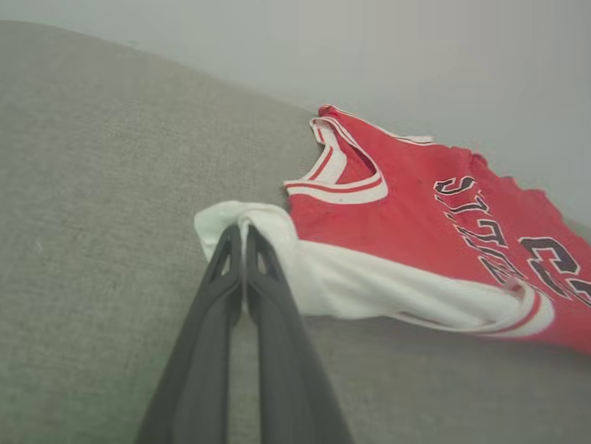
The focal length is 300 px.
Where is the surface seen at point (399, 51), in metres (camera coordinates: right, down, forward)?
(0.155, -0.257, 0.464)

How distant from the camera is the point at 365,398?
0.159m

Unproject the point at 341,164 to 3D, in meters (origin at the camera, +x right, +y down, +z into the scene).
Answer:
(0.042, -0.054, 0.289)

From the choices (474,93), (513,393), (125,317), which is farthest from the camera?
(474,93)

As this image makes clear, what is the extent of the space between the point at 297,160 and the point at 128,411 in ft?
0.695

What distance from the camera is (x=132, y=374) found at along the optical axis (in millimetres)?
121

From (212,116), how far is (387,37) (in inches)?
13.06

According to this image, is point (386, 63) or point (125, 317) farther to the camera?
point (386, 63)

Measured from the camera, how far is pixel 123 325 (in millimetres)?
130

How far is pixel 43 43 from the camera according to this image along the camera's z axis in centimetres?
24.3

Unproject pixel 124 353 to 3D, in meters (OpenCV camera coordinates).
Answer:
(-0.074, 0.057, 0.124)

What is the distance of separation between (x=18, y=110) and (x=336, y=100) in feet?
1.460

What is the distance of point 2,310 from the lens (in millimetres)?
112

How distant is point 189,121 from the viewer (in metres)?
0.243

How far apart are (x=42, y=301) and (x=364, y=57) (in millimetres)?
501

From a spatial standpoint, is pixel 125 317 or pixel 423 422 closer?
pixel 125 317

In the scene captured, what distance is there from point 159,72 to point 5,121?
0.494 feet

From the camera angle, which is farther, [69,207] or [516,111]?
[516,111]

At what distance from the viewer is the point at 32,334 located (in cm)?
11.3

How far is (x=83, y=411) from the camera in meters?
0.107

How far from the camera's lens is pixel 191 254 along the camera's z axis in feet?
0.541

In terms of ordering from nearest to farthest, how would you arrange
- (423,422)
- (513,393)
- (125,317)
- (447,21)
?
(125,317) < (423,422) < (513,393) < (447,21)

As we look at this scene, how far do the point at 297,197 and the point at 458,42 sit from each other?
1.348ft
